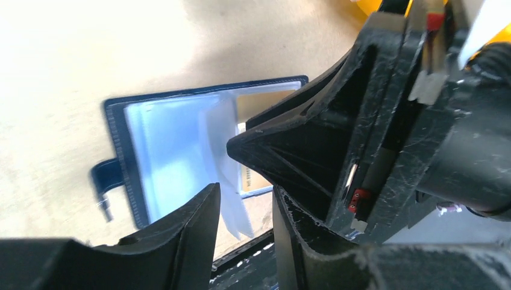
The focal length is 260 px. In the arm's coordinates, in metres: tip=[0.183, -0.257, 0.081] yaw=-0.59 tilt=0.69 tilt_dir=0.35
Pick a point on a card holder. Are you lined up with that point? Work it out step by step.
Card holder: at (173, 128)
Spot straight below the gripper: (211, 154)
Offset right in the image: about -0.027 m
Offset up in the image: about 0.024 m
Image right, in the arm's axes = (cos(yaw), sin(yaw)) = (cos(-0.59), sin(-0.59)) = (0.831, -0.556)
Image up, in the arm's axes = (-sin(yaw), cos(yaw)) = (0.556, 0.831)
Move = offset right * image right + offset up * image up = -0.027 * (0.831, -0.556) + 0.024 * (0.556, 0.831) = (-0.009, 0.035) m
New position = tip + move = (0.183, -0.257) + (-0.009, 0.035) = (0.174, -0.222) m
Distance to move = sqrt((-0.009)^2 + 0.035^2) = 0.036 m
Lined up (within 0.02 m)? 0.036 >= 0.02, so no
